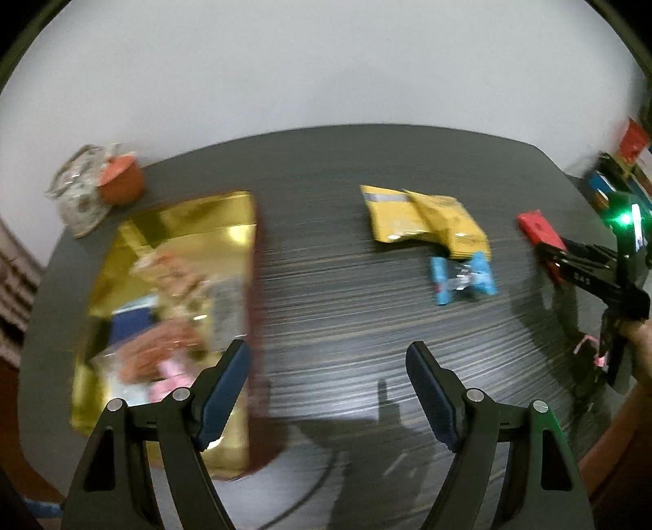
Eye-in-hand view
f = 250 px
The gold tin seen at (171, 228) is at a depth of 23.8 cm.
Point (377, 287) is at a depth of 21.4 cm.
Point (412, 239) is at a depth of 24.4 cm.
Point (234, 178) is at a depth of 31.4 cm.
Point (481, 366) is at a depth of 17.0 cm.
